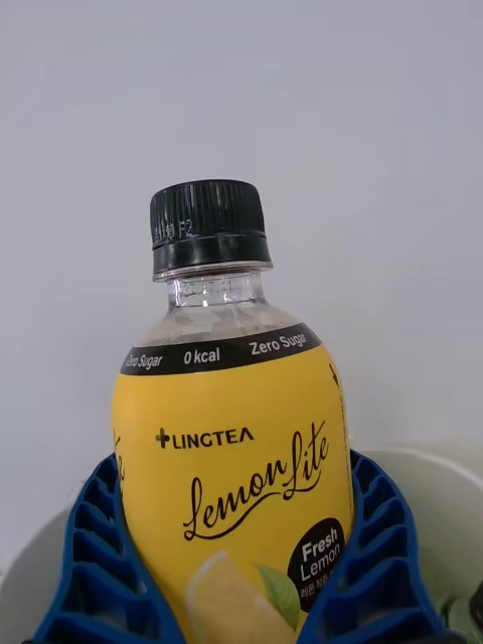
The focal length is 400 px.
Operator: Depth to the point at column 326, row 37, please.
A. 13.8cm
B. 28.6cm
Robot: B
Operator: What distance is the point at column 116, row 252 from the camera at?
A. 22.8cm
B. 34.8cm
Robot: B
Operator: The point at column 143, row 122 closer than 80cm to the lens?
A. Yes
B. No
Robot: A
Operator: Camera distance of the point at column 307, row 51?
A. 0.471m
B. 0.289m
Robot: B
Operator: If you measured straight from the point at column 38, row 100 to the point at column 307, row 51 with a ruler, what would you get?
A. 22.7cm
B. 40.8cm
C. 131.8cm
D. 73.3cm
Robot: A
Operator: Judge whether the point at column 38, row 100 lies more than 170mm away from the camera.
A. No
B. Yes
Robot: B
